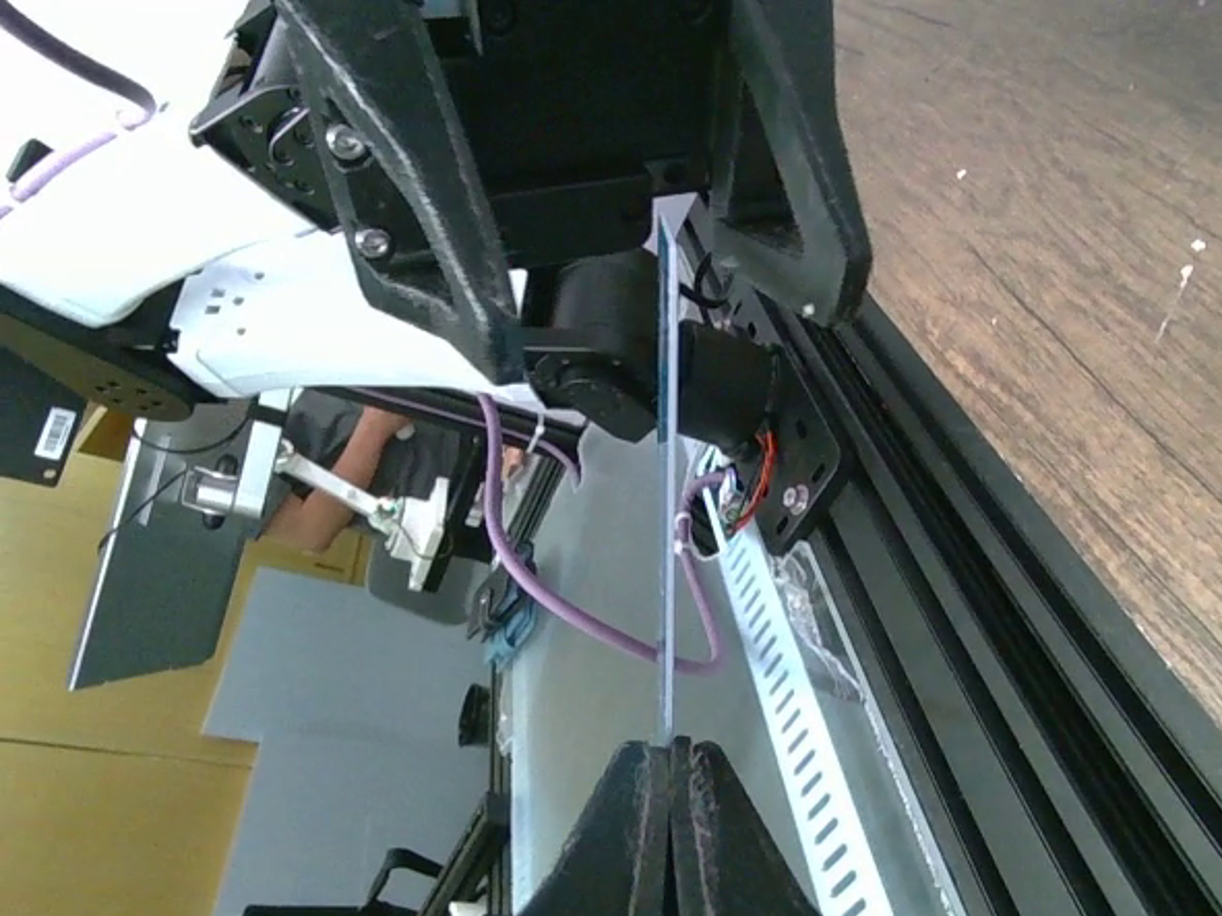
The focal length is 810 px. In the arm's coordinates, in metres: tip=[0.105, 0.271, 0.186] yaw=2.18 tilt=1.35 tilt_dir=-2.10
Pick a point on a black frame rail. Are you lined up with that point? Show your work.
Black frame rail: pixel (1113, 842)
Where the gripper would land if lowered straight down: right of the image
Gap right in the image ~ -0.068 m
Gap up in the image ~ 0.029 m
Image right, in the arm's axes = (cos(yaw), sin(yaw)) = (cos(2.18), sin(2.18)) = (-0.572, 0.820)
Image up, in the arm's axes = (-sin(yaw), cos(yaw)) = (-0.820, -0.572)
Move = gap right * image right + gap up * image up = -0.068 * (-0.572, 0.820) + 0.029 * (-0.820, -0.572) = (0.015, -0.072) m
Target = tip + move = (0.105, 0.271) + (0.015, -0.072) = (0.120, 0.199) m
Distance to move = sqrt(0.015**2 + (-0.072)**2) = 0.074 m
Lined up (within 0.02 m)? 0.074 >= 0.02, so no
